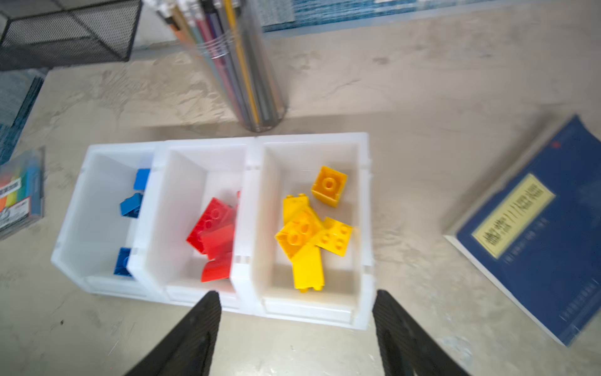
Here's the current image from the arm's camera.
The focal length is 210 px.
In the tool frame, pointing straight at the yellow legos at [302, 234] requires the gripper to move down.
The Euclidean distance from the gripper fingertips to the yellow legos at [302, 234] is 12.8 centimetres.
